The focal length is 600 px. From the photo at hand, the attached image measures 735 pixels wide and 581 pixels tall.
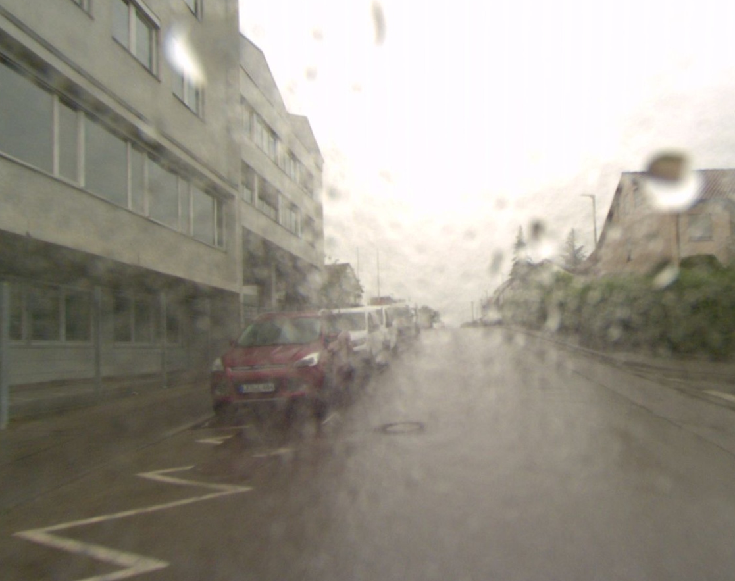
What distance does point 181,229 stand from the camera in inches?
757

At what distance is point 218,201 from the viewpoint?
73.2 ft

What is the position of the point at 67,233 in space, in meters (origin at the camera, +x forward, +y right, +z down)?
(13.75, -6.15, -1.17)

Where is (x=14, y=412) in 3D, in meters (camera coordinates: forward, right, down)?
(9.36, -4.93, 1.76)

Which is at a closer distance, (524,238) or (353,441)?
(353,441)

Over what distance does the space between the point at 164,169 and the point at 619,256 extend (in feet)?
88.7

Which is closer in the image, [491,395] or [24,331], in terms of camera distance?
[24,331]

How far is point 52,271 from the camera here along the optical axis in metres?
15.4

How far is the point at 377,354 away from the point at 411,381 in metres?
2.15

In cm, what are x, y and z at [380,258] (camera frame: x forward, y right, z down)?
(6846, 198, -355)

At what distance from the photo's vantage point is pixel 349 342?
1266cm

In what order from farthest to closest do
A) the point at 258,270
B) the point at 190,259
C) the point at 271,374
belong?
the point at 258,270 > the point at 190,259 > the point at 271,374

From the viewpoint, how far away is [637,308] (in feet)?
59.7

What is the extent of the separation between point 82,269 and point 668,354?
1575 centimetres

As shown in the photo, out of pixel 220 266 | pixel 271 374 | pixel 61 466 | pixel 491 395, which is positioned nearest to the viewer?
pixel 61 466

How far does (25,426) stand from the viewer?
33.1 ft

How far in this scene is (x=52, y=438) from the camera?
9033 millimetres

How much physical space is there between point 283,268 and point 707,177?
29927mm

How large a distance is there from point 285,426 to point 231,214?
592 inches

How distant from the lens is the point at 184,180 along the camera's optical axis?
65.3 ft

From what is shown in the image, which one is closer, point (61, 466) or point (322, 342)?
point (61, 466)

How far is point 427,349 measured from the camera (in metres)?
25.4

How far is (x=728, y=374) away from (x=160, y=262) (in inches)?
592
